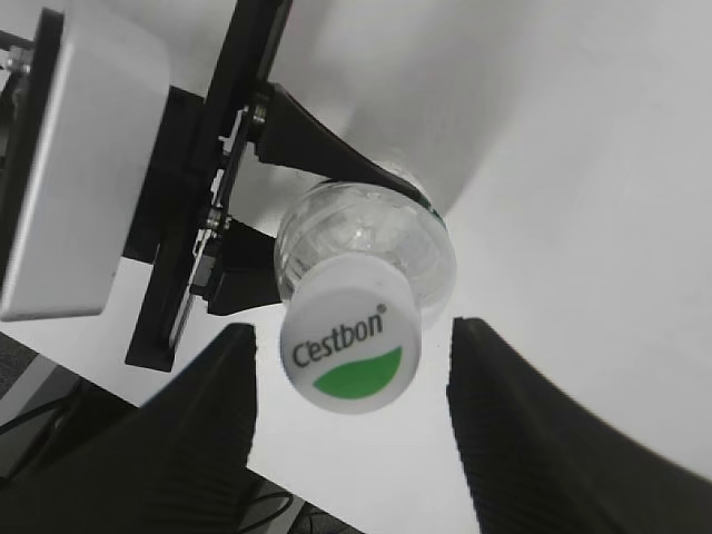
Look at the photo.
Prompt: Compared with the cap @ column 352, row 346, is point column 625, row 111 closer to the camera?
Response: no

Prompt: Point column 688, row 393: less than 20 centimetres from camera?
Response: no

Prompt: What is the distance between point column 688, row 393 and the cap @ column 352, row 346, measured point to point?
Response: 259 millimetres

